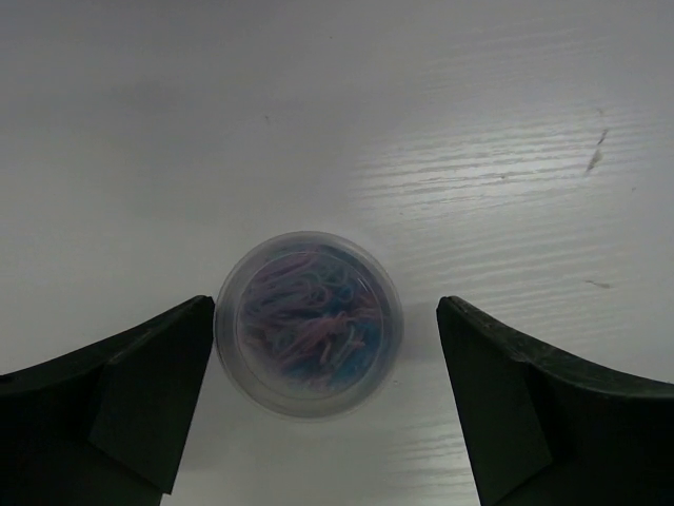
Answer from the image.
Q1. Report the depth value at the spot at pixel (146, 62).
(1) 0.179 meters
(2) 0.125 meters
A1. (1) 0.179 meters

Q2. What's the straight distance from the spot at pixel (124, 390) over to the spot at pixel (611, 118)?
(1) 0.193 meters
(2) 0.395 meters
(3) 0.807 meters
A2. (1) 0.193 meters

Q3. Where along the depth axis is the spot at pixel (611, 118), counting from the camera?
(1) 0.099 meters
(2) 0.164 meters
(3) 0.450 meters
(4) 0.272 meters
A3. (2) 0.164 meters

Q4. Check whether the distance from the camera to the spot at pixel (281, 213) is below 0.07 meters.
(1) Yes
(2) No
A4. (2) No

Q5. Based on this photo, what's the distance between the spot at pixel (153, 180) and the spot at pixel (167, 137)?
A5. 0.020 meters

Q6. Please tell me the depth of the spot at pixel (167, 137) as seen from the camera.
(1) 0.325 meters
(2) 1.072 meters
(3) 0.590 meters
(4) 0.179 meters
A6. (4) 0.179 meters

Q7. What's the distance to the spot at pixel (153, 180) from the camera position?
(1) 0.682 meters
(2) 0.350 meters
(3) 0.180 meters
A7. (3) 0.180 meters

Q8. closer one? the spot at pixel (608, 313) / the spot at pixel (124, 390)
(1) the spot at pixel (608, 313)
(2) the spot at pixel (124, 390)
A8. (2) the spot at pixel (124, 390)

